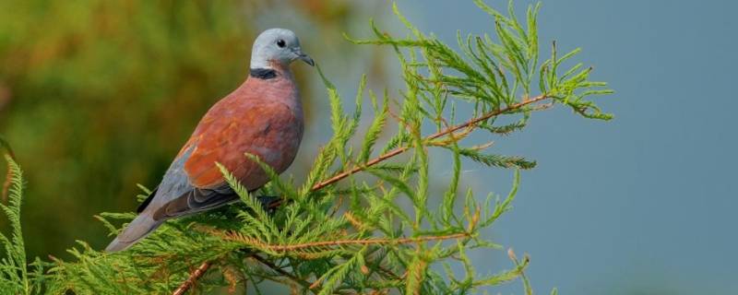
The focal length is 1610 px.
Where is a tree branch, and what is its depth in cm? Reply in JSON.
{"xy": [427, 137], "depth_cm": 128.1}
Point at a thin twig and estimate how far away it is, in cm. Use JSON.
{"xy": [339, 241], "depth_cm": 118.5}
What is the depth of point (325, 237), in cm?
121.6
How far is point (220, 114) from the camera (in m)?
1.421
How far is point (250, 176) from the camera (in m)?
1.377
